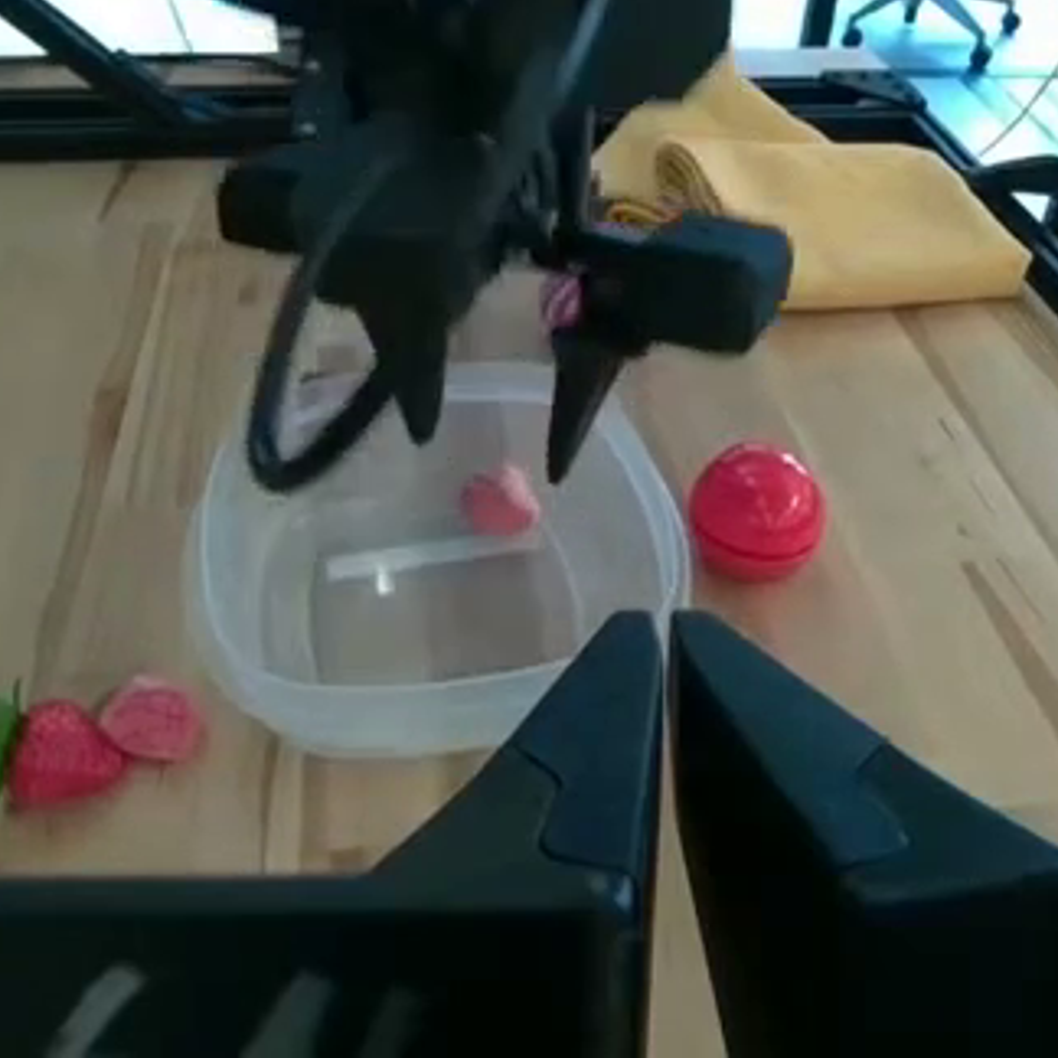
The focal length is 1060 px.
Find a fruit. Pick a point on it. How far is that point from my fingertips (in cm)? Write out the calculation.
Where the fingertips would meet: at (674, 655), depth ≈ 10.9 cm
Fruit: at (148, 716), depth ≈ 35.5 cm
Ahead = object depth - fingertip depth = 35.5 - 10.9 = 24.6 cm
Right of the fingertips ≈ -15.2 cm
Down from the fingertips ≈ 6.3 cm
Distance = √(ahead² + right² + down²) = √(24.6² + (-15.2)² + 6.3²) = 29.6 cm
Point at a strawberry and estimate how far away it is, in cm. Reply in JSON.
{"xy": [40, 752], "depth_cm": 33.4}
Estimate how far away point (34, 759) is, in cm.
33.3
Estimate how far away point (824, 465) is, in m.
0.491
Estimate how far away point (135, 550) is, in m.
0.427
